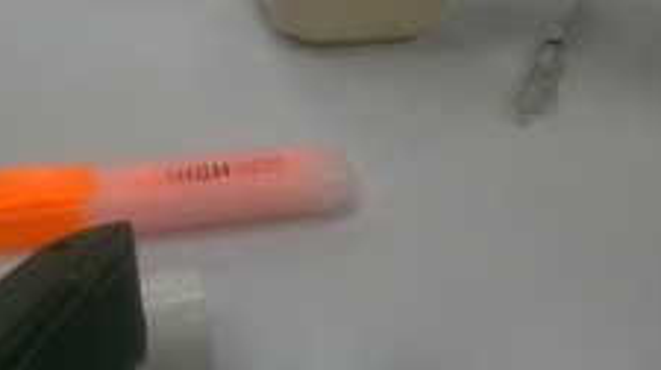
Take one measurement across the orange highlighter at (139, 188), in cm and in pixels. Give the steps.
True span ≈ 2.0 cm
Opposite edges: (137, 165), (144, 229)
Span in the image = √((144 − 137)² + (229 − 165)²) = 64 px
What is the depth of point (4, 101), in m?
0.230
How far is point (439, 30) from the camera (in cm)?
31.2
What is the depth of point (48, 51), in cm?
25.5
